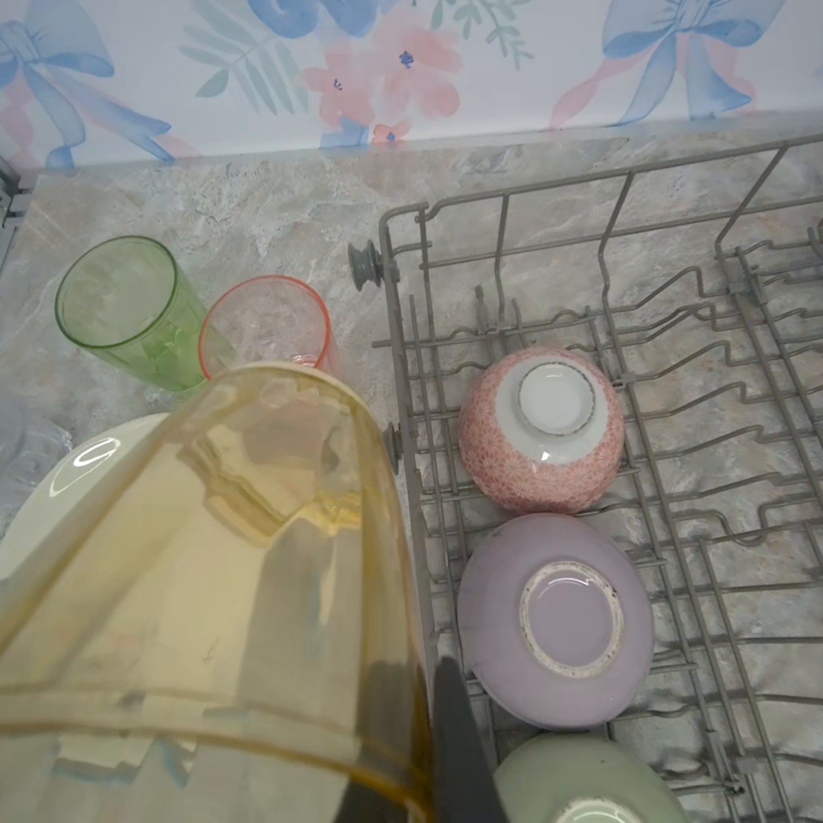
Gust hitting the pink patterned bowl located at (542, 415) on its outward-facing side: would it move left or right in the photo?
=> left
Which side of the image, right or left, is farther from the lilac bowl located at (556, 618)?
=> left
